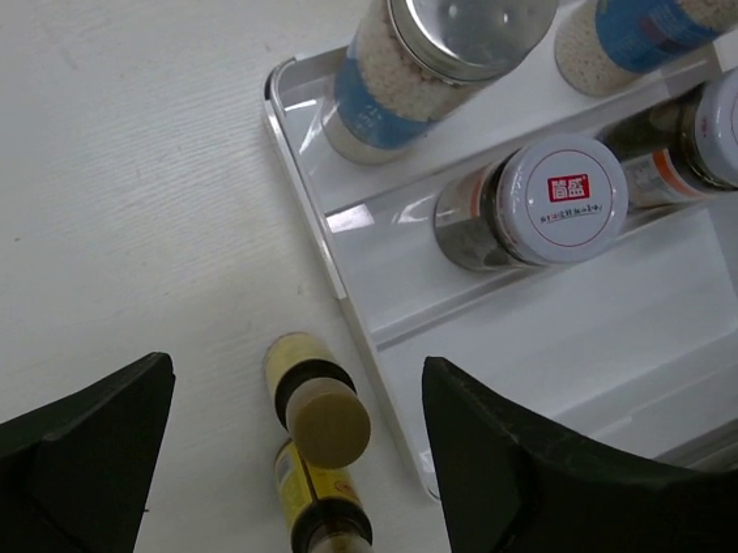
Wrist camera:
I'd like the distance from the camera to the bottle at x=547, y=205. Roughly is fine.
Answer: Approximately 23 cm.
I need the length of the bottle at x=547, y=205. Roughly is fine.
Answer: Approximately 10 cm.
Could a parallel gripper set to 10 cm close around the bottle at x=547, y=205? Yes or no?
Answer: Yes.
